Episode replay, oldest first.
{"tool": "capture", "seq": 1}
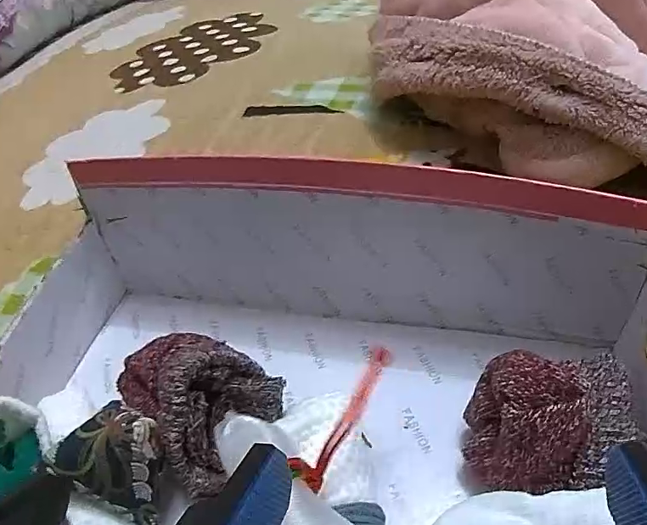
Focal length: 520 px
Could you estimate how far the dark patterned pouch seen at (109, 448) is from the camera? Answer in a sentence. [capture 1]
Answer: The dark patterned pouch seen at (109, 448) is at a depth of 164 mm.
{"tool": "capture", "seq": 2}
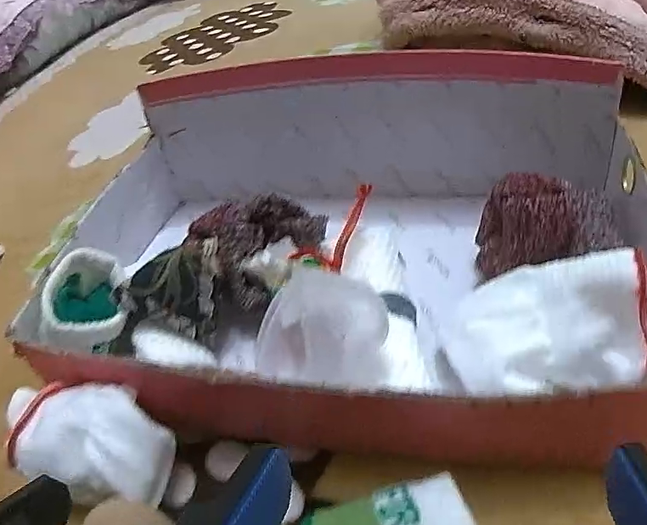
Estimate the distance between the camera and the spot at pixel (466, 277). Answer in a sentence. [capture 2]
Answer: The z-distance from the camera to the spot at pixel (466, 277) is 240 mm.
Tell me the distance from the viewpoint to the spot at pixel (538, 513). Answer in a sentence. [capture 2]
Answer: Seen from the camera, the spot at pixel (538, 513) lies at a depth of 153 mm.
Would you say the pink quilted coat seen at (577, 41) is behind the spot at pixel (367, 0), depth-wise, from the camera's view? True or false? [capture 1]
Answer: False.
